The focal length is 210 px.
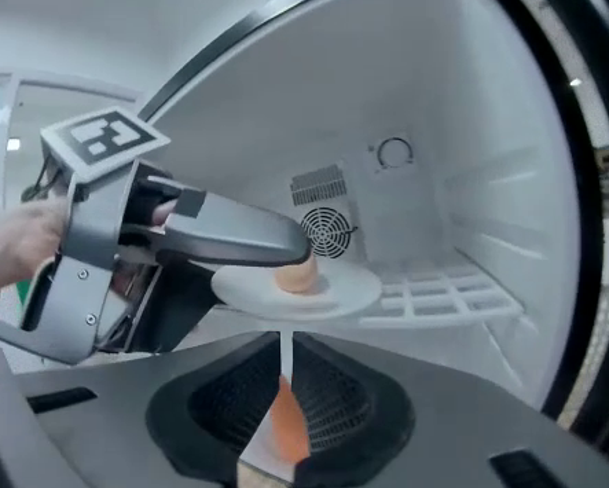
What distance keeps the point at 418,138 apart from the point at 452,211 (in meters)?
0.105

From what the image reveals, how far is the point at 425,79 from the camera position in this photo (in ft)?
0.458

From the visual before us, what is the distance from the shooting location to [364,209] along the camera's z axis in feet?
0.952

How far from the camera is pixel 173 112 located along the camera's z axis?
0.480ft

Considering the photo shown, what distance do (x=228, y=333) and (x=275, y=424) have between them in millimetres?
169

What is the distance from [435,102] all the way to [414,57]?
62 millimetres

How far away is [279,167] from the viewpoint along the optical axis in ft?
1.083

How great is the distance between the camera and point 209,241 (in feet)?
0.270

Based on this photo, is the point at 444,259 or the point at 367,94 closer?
the point at 367,94

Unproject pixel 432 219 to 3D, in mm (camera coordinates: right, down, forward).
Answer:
(168, -31, 253)

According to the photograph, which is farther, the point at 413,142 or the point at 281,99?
the point at 413,142

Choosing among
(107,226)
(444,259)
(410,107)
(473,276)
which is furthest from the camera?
(444,259)

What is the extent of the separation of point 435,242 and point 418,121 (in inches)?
6.19

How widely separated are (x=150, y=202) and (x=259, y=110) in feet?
0.472

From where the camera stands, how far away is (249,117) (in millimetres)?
185

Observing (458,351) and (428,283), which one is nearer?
(428,283)

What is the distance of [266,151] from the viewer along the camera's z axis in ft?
0.920

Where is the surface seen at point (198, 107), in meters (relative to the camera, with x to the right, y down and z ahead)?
(-0.093, -0.123, 0.151)

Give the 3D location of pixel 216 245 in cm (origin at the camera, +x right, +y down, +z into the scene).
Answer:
(-3.7, 0.1, 8.3)

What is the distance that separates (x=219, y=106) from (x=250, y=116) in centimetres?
3.5

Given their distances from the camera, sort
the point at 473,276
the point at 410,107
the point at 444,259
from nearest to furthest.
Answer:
1. the point at 473,276
2. the point at 410,107
3. the point at 444,259

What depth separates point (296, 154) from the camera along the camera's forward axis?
0.314 m

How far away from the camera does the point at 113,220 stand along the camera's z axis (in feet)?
0.228
